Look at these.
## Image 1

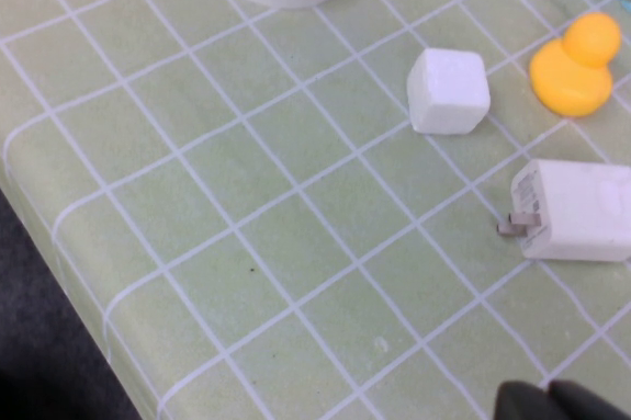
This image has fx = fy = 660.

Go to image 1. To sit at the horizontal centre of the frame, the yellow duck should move left.
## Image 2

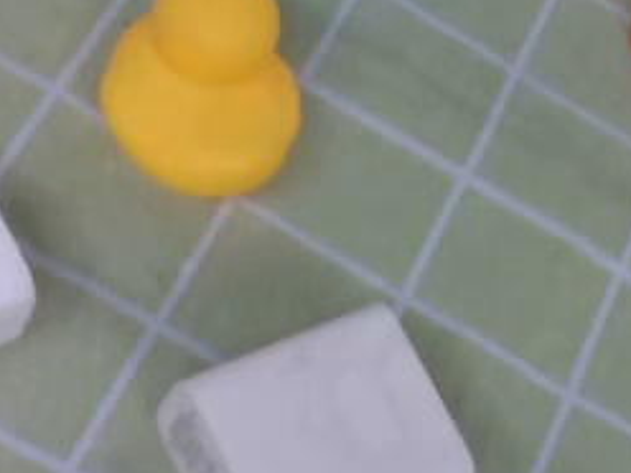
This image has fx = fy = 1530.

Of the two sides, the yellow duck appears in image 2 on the left.
